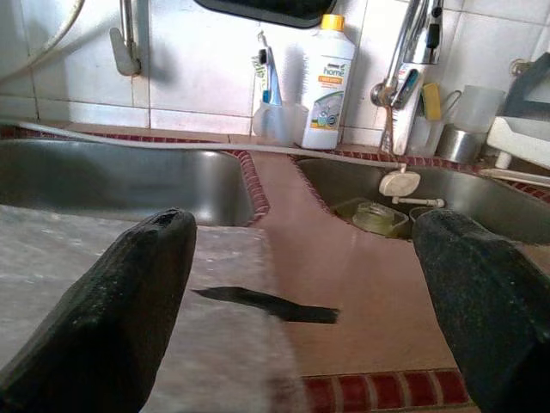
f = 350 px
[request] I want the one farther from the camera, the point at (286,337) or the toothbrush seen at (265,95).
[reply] The toothbrush seen at (265,95).
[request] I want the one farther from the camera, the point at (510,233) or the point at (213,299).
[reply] The point at (510,233).
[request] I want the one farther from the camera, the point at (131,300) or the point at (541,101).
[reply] The point at (541,101).
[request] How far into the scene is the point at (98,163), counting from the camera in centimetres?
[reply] About 57.8 cm.
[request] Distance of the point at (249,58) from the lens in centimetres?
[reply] About 64.8 cm.
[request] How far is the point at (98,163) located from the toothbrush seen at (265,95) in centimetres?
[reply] About 30.5 cm.
